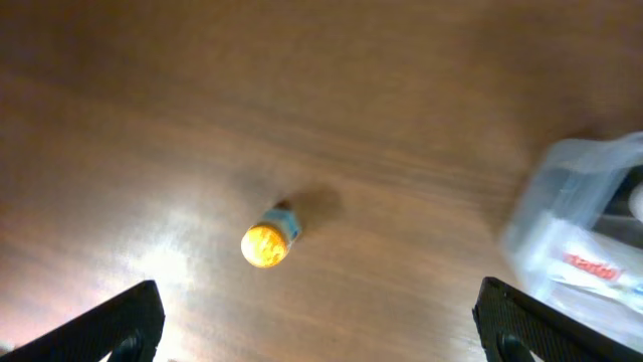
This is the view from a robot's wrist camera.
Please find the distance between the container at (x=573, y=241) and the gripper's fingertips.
10.6 in

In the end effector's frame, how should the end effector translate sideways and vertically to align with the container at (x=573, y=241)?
right by 8.2 in and down by 3.5 in

